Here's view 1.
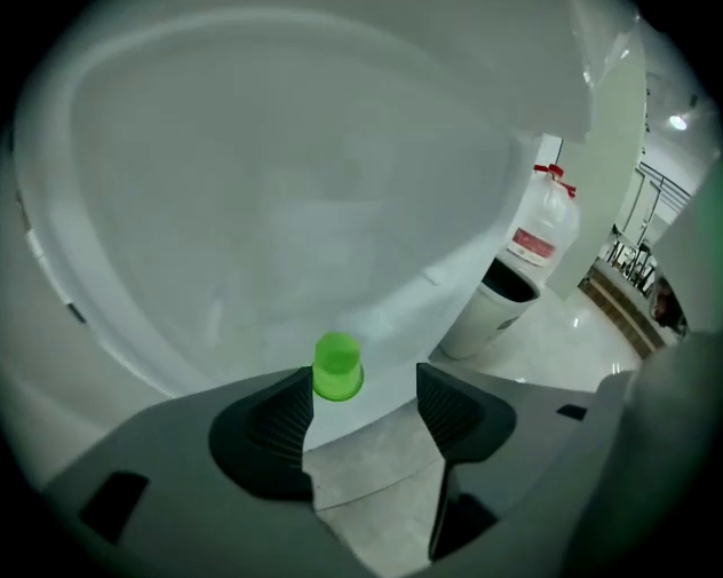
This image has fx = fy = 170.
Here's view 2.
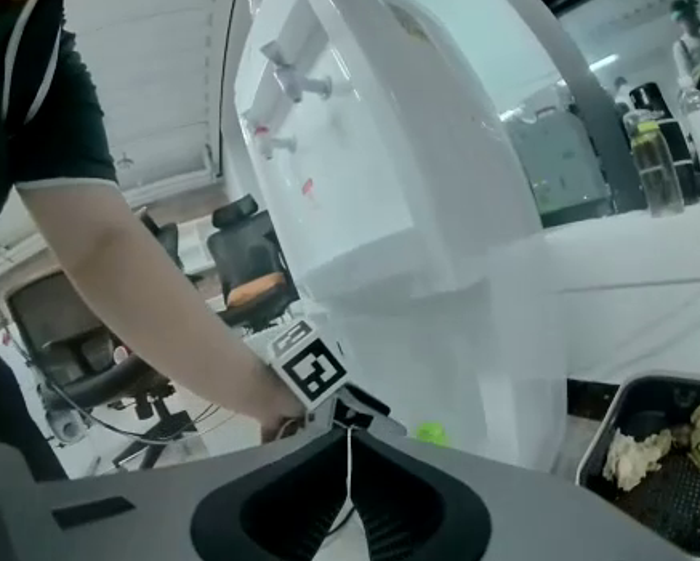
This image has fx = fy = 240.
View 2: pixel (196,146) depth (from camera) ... 275.3 centimeters
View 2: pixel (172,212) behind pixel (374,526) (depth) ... 286.3 centimeters
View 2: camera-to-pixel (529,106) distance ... 54.5 centimeters
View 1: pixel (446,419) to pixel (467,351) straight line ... 34.4 centimeters
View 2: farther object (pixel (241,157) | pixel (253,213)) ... pixel (241,157)
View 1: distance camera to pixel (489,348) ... 37.9 centimeters
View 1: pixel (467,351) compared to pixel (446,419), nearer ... pixel (446,419)
